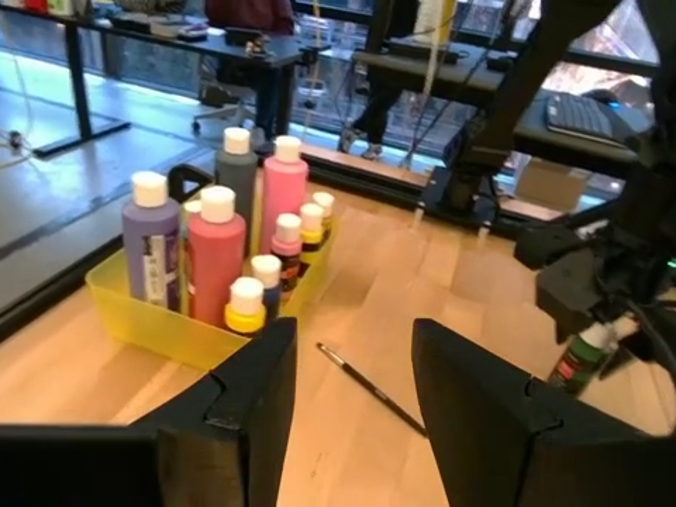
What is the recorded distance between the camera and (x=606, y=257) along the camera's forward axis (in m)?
0.367

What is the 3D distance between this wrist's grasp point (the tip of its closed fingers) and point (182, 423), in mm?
58

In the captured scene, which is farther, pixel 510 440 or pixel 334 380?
pixel 334 380

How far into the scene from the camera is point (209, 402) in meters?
0.063

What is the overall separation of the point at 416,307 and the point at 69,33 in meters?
2.819

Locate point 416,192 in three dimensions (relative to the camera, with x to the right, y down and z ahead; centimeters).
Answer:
(13.6, -10.7, 81.2)

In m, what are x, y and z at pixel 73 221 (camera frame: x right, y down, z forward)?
(-1.252, -0.150, 2.080)

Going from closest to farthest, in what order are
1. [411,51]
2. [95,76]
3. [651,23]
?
[651,23] → [411,51] → [95,76]

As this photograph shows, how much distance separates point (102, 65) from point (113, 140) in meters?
1.454

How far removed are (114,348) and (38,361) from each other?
6.5cm

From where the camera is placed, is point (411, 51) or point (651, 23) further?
point (411, 51)

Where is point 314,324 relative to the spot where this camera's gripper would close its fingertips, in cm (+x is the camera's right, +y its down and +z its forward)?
(-3.0, 5.9, 39.5)

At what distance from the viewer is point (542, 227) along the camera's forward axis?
18.55 inches

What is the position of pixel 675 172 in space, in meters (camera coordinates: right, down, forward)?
(0.229, -0.055, 0.321)

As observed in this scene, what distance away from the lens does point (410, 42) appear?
1245 millimetres

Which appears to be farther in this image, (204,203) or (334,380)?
(334,380)

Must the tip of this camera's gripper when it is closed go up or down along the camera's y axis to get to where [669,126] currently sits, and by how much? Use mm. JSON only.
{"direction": "up", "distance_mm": 105}

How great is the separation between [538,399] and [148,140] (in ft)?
10.942

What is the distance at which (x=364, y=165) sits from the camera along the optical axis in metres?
0.893

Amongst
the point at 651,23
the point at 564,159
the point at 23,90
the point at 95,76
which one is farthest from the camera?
the point at 95,76

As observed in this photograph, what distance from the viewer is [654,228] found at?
13.44 inches

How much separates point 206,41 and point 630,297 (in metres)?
2.144

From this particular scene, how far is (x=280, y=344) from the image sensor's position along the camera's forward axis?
87 millimetres

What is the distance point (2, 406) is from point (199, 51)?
192.1cm

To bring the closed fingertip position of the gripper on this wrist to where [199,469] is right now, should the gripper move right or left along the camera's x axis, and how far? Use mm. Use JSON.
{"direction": "left", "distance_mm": 16}

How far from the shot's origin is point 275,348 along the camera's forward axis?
0.277ft

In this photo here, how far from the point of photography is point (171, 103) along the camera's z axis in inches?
145.14
